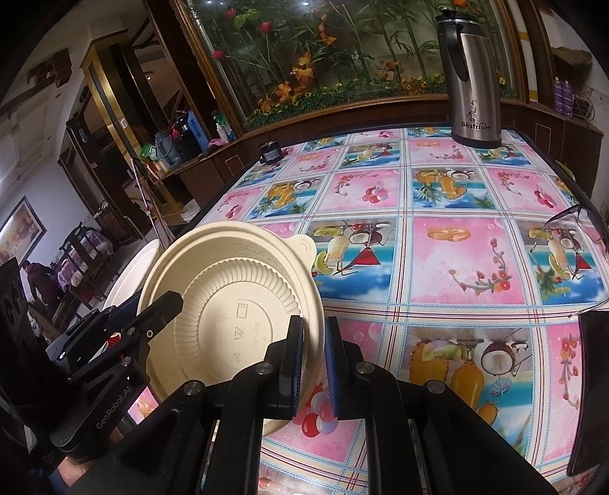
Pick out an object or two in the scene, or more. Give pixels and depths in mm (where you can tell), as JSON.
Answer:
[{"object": "person", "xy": [38, 282]}, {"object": "table", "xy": [449, 259], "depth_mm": 221}]

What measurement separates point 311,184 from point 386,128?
0.331 metres

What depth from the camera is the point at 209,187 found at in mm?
1600

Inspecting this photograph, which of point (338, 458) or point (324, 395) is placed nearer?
point (338, 458)

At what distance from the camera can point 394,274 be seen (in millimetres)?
235

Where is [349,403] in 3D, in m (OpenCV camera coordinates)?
(0.013, 0.047, 0.067)

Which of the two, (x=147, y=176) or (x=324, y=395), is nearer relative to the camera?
(x=324, y=395)

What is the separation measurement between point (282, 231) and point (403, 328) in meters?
0.230

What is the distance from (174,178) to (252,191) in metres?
1.869

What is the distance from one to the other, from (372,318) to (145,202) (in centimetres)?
235.2

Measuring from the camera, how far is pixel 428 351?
6.62 inches

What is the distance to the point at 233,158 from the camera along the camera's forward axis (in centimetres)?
145.7

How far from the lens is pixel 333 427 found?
0.490ft

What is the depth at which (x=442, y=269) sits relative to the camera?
0.216 meters

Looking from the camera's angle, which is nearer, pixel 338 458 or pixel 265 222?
pixel 338 458

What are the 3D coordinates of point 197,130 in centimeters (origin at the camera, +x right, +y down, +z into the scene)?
(-84.7, -98.8, 140.4)

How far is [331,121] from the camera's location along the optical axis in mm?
1156

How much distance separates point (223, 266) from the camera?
17.1cm
